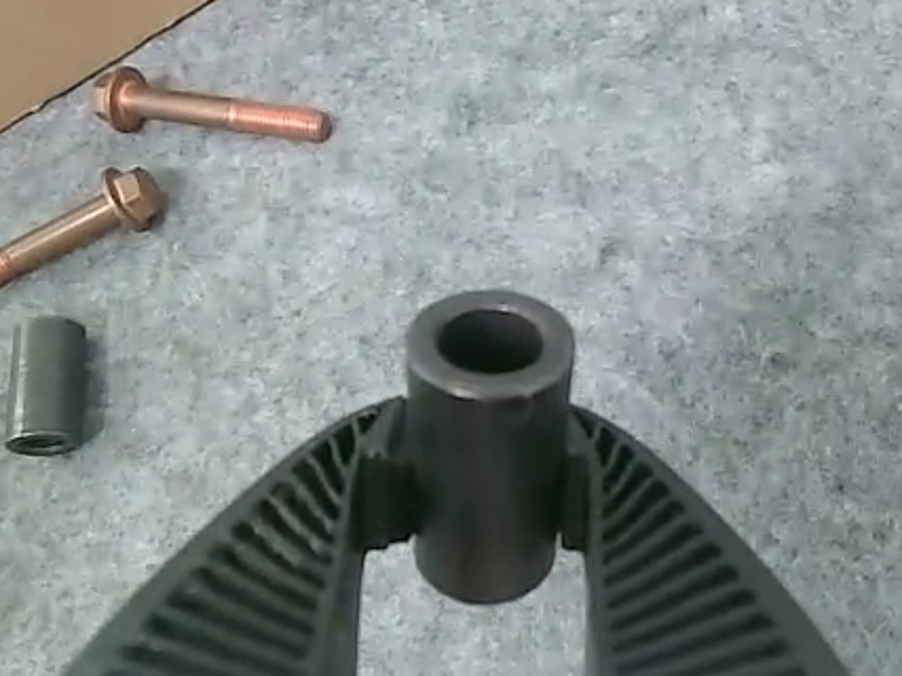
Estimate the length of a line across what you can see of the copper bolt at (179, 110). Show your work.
Physical size ≈ 7.1 cm
Edge pixels: (94, 91), (318, 143)
Apparent size = sqrt((318 - 94)^2 + (143 - 91)^2) = 230 px
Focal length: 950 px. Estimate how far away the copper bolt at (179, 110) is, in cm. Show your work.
Distance = focal length * physical size / apparent size = 950 * 7.1 / 230 = 29.3 cm
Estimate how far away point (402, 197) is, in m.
0.276
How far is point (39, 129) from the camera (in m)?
0.313
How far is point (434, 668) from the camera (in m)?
0.219
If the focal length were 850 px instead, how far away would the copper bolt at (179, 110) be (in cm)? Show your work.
Distance = focal length * physical size / apparent size = 850 * 7.1 / 230 = 26.2 cm
